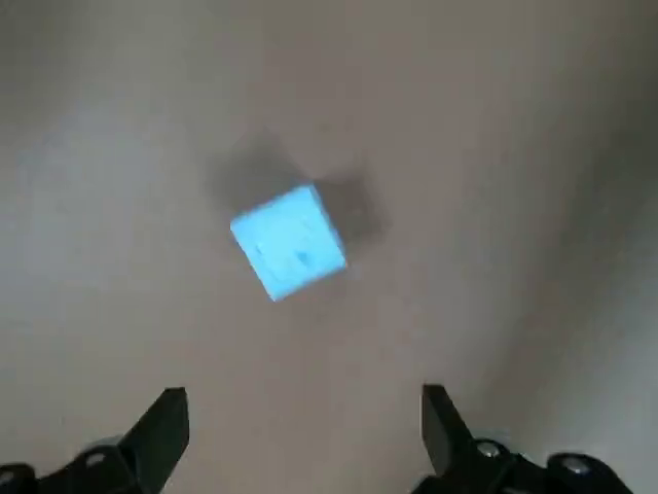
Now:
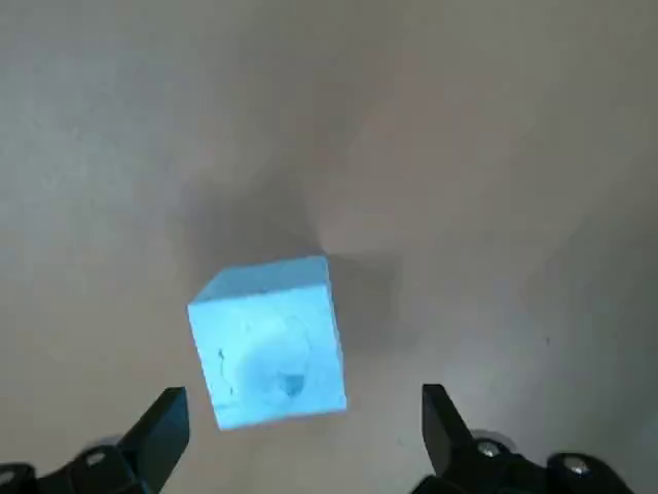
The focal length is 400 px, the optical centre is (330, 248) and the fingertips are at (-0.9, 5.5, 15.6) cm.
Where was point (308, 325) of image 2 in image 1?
[306, 217]
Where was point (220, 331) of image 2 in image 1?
[255, 235]
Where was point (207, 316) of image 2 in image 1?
[244, 228]
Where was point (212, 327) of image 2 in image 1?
[249, 234]
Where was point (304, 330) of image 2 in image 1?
[304, 220]
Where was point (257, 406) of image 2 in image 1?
[290, 277]
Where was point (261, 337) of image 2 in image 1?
[280, 232]
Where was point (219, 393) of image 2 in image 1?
[265, 277]
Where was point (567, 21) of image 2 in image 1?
out of view
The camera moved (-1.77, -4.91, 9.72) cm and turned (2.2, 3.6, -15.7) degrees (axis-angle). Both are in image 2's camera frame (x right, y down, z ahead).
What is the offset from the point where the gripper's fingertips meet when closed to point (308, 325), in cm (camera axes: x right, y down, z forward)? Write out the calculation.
In image 1: (306, 217)
Lens distortion: small
With the camera's turn undone = (306, 217) rotated by (-2.2, -3.6, 15.7) degrees = (288, 223)
Disparity in y = 223 − 325 = -102 px
Pixels from centre = 223 − 248 = -25 px
Depth = (focal length × move down − pixels from centre × move ahead) / disparity = (400 × (-4.91) − (-25) × 9.72) / (-102) = (-1964 − (-243)) / (-102) = -1721 / (-102) = 16.9 cm
Right of the camera = (x − centre x) × depth / focal length = (308 − 330) × 16.9 / 400 = -0.9 cm
Down from the camera = (y − centre y) × depth / focal length = (325 − 248) × 16.9 / 400 = 3.3 cm
Offset = (right, down, depth) − fingertips = (-0.9, 3.3, 16.9) − (-0.9, 5.5, 15.6) = (0.0, -2.2, 1.3) cm
Would closing now pinch that exact spot? no
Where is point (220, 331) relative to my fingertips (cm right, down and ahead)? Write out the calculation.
In image 1: (255, 235)
Lens distortion: small
With the camera's turn undone = (255, 235) rotated by (-2.2, -3.6, 15.7) degrees = (233, 227)
Disparity in y = 227 − 331 = -104 px
Pixels from centre = 227 − 248 = -21 px
Depth = (focal length × move down − pixels from centre × move ahead) / disparity = (400 × (-4.91) − (-21) × 9.72) / (-104) = (-1964 − (-204.12)) / (-104) = -1759.88 / (-104) = 16.9 cm
Right of the camera = (x − centre x) × depth / focal length = (220 − 330) × 16.9 / 400 = -4.6 cm
Down from the camera = (y − centre y) × depth / focal length = (331 − 248) × 16.9 / 400 = 3.5 cm
Offset = (right, down, depth) − fingertips = (-4.6, 3.5, 16.9) − (-0.9, 5.5, 15.6) = (-3.7, -2.0, 1.3) cm
Would closing now pinch that exact spot? no
